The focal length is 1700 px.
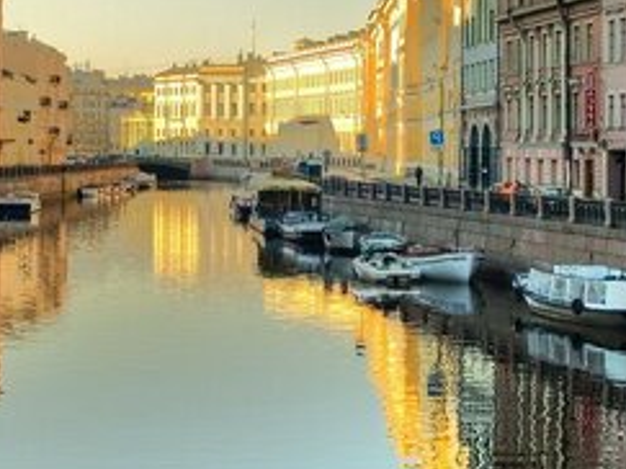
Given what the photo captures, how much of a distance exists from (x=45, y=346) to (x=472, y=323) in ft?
48.4

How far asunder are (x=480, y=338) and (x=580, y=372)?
26.5ft

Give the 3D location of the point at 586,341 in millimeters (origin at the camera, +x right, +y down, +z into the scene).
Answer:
(8158, 3187, 50973)

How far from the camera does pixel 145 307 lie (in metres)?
63.5

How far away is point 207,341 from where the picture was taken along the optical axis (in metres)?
52.9

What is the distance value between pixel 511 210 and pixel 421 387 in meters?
29.7

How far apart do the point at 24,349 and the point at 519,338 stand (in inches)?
589

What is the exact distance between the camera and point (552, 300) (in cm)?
5449

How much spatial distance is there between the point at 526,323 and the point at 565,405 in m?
16.8

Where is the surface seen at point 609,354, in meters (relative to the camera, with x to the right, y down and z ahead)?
(8.31, 3.35, 47.88)

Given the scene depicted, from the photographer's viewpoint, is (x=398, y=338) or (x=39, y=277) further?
(x=39, y=277)

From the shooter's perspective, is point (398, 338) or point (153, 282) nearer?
point (398, 338)

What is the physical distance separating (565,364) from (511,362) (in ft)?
5.06

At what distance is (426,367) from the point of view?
152 ft

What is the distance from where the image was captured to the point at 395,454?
3374 centimetres

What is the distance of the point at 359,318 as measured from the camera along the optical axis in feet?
194

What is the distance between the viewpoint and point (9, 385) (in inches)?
1669

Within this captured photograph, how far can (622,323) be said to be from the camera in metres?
51.2

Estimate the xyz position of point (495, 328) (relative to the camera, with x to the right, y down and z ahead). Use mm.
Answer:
(5908, 3031, 55069)

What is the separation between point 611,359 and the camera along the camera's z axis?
4679 centimetres
